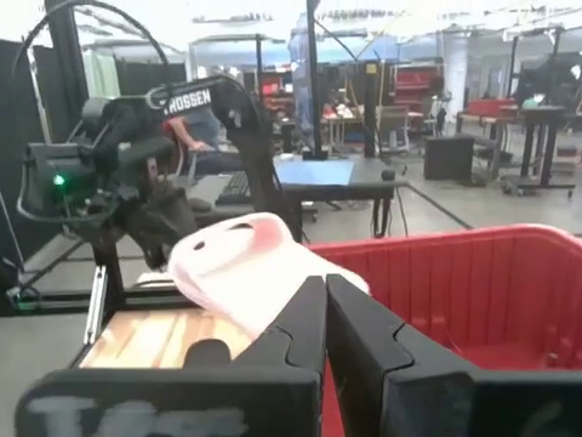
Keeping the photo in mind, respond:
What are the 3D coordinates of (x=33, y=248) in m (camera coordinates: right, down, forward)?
(-2.142, 0.247, 3.229)

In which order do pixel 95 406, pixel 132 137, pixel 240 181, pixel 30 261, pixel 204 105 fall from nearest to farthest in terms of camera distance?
pixel 95 406, pixel 132 137, pixel 204 105, pixel 240 181, pixel 30 261

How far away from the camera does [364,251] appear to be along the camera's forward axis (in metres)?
0.596

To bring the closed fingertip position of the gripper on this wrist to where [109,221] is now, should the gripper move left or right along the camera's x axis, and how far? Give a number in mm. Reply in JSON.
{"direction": "left", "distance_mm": 210}

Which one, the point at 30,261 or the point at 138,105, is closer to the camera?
the point at 138,105

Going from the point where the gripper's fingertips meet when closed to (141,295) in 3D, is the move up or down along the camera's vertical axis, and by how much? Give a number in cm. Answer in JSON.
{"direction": "down", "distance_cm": 15.1}

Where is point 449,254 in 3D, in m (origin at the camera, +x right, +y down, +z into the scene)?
(0.242, 0.055, 0.606)

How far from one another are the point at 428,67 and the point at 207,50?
2729 mm

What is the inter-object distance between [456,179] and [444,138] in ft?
1.813

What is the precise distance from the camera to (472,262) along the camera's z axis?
612mm

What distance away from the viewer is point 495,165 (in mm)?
4719

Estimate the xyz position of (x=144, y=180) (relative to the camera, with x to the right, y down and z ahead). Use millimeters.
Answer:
(-161, -42, 433)

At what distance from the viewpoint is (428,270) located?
0.610 metres

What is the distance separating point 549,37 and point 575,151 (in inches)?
55.08

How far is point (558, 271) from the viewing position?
0.561 metres

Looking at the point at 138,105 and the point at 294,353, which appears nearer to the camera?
the point at 294,353

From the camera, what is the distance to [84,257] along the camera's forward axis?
329.9cm

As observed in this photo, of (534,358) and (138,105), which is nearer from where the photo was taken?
(138,105)

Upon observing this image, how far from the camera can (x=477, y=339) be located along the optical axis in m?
0.647

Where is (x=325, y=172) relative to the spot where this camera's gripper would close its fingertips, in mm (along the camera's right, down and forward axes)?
(111, -178, 1276)

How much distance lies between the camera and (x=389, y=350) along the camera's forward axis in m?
0.065

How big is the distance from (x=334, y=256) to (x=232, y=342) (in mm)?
268

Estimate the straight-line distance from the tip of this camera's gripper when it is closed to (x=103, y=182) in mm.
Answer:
424

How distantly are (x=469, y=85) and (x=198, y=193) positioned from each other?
4686 millimetres

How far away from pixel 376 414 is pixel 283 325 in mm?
22

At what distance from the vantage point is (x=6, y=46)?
3.038 metres

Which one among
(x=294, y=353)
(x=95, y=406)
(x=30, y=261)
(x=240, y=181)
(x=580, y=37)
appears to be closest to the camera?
(x=95, y=406)
